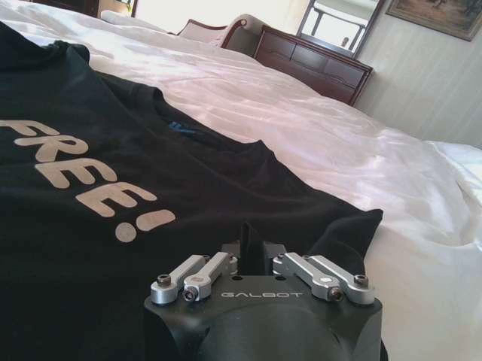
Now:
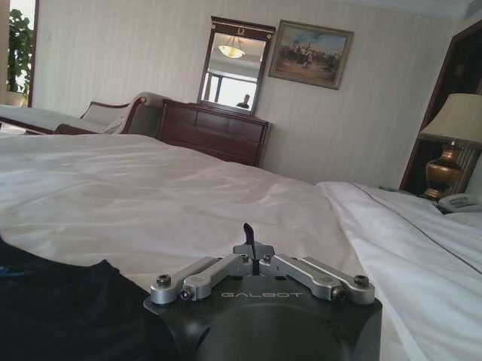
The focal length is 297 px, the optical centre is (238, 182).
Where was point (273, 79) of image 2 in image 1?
[391, 18]
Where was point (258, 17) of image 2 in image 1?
out of view
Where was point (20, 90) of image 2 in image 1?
[124, 1]
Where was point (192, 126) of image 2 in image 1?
[287, 60]
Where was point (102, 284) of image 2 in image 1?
[260, 161]
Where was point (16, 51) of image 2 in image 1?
out of view
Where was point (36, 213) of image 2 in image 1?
[183, 92]
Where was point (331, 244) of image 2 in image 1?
[460, 197]
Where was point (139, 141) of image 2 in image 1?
[245, 59]
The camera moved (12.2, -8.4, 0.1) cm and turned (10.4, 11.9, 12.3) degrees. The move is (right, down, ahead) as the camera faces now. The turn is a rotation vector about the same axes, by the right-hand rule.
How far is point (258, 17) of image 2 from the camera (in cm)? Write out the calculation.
Same point in image 1: out of view, so can't triangulate
Depth ≈ 313.3 cm
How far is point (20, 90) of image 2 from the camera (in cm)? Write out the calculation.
Same point in image 1: (124, 1)
Lens distortion: small
Without the rotation = (124, 1) rotated by (-10.4, -11.9, -12.3) degrees = (27, 87)
Parallax in x = 27 - 20 = 7 px, too small to triangulate
Depth ≈ 398.1 cm
